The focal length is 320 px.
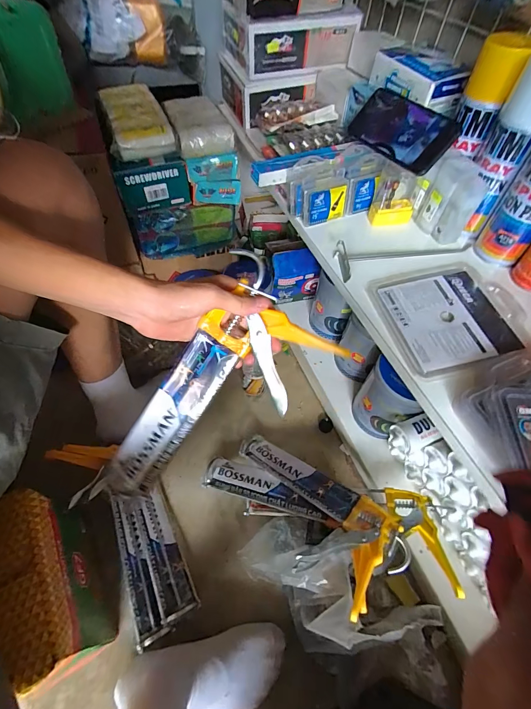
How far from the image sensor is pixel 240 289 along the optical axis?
346mm

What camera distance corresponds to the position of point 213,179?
58.6 cm

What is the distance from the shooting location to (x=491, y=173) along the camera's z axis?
1.397ft

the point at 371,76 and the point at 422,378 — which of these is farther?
the point at 371,76

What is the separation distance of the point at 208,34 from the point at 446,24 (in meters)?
0.466

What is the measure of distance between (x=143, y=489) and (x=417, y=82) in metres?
0.690

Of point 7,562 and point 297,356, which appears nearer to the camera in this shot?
point 7,562

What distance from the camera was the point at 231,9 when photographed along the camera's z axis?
617mm

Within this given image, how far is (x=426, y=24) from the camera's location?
591 millimetres

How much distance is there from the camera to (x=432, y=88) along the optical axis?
464mm

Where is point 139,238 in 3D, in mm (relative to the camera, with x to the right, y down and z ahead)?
(-247, -227, 633)

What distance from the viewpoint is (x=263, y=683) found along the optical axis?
0.464 m

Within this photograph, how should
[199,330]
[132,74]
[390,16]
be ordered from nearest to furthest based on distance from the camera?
[199,330], [390,16], [132,74]

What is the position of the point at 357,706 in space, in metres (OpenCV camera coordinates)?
(0.133, 0.507, 0.465)

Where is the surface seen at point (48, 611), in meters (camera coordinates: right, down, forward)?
(-0.241, 0.286, 0.358)

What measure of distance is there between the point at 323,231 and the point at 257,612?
0.619m

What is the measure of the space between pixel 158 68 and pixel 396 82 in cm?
50.7

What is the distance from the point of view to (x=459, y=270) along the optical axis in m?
0.458

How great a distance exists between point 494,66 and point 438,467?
553mm

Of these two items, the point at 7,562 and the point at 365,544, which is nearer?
the point at 7,562

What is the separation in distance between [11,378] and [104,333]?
6.01 inches

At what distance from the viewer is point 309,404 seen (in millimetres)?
735

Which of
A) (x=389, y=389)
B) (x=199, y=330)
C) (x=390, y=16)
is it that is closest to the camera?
(x=199, y=330)
